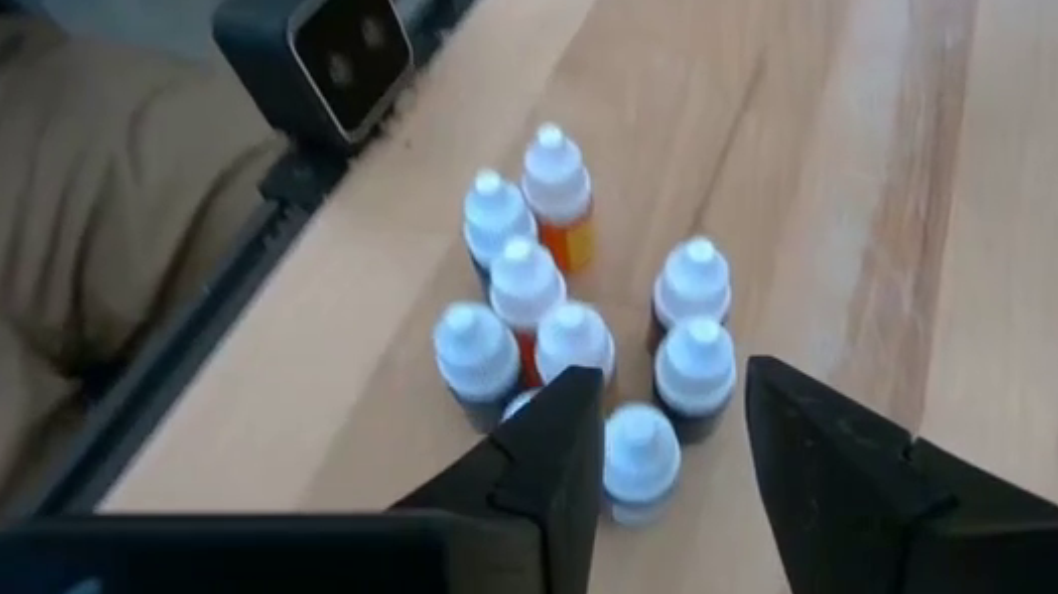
Operator: Quick one: tapping the small white-capped bottle near x=643, y=450 to move it farther from the white cap near x=478, y=355. right or left side, as seen in the image?
Robot: left
Operator: With pixel x growing to the right, is the x of the white cap near x=478, y=355 minus the x of the small white-capped bottle near x=643, y=450 positive or negative?
Robot: negative
